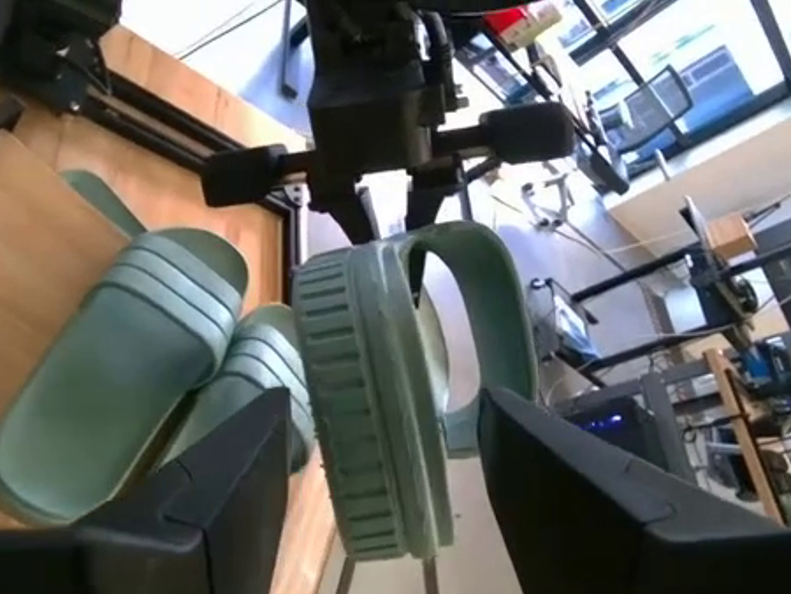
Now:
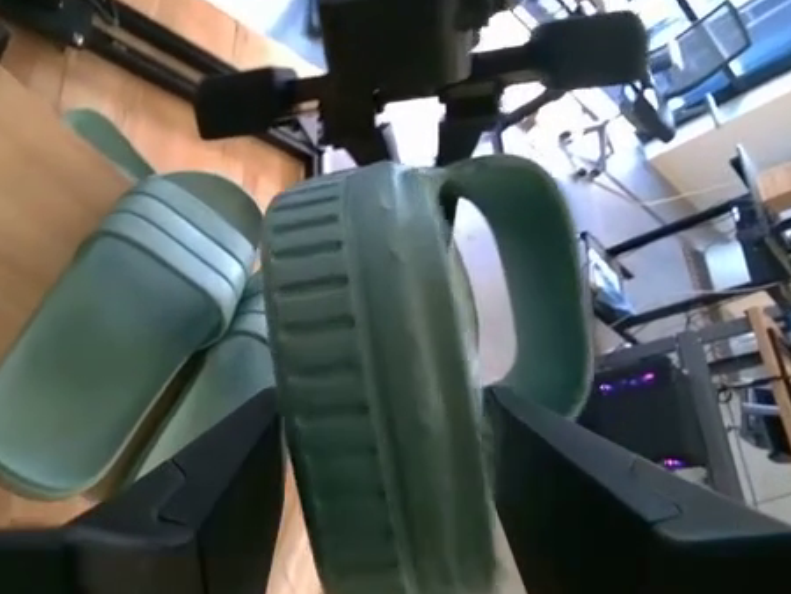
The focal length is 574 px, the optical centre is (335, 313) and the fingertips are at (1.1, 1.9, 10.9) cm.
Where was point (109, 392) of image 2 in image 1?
[112, 428]
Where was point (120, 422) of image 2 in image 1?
[120, 456]
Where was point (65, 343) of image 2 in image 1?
[73, 384]
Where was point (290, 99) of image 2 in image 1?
[281, 170]
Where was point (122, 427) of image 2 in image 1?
[122, 461]
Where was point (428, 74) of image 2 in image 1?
[397, 158]
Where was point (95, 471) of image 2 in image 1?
[97, 500]
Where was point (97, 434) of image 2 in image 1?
[100, 468]
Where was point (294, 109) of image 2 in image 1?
[284, 179]
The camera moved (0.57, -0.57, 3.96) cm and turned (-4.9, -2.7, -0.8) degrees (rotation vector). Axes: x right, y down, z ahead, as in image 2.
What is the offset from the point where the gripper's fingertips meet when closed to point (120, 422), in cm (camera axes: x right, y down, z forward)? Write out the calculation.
In image 1: (120, 456)
Lens distortion: small
With the camera's turn undone = (120, 456) rotated by (4.9, 2.7, 0.8) degrees = (152, 400)
Parallax in x = 152 − 120 = 32 px
Pixels from centre = 152 − 335 = -183 px
Depth = (focal length × move right − pixels from centre × move ahead) / parallax = (574 × 0.57 − (-183) × 3.96) / 32 = (327.18 − (-724.68)) / 32 = 1051.86 / 32 = 32.9 cm
Right of the camera = (x − centre x) × depth / focal length = (120 − 335) × 32.9 / 574 = -12.3 cm
Down from the camera = (y − centre y) × depth / focal length = (422 − 313) × 32.9 / 574 = 6.2 cm
From the fingertips = (right, down, depth) − fingertips = (-12.3, 6.2, 32.9) − (1.1, 1.9, 10.9) = (-13.4, 4.3, 22.0) cm
Between the fingers? no
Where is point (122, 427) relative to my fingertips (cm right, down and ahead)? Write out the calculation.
In image 1: (122, 461)
Lens distortion: small
With the camera's turn undone = (122, 461) rotated by (4.9, 2.7, 0.8) degrees = (154, 405)
Parallax in x = 154 − 122 = 32 px
Pixels from centre = 154 − 335 = -181 px
Depth = (focal length × move right − pixels from centre × move ahead) / parallax = (574 × 0.57 − (-181) × 3.96) / 32 = (327.18 − (-716.76)) / 32 = 1043.94 / 32 = 32.6 cm
Right of the camera = (x − centre x) × depth / focal length = (122 − 335) × 32.6 / 574 = -12.1 cm
Down from the camera = (y − centre y) × depth / focal length = (427 − 313) × 32.6 / 574 = 6.5 cm
From the fingertips = (right, down, depth) − fingertips = (-12.1, 6.5, 32.6) − (1.1, 1.9, 10.9) = (-13.2, 4.6, 21.7) cm
Between the fingers? no
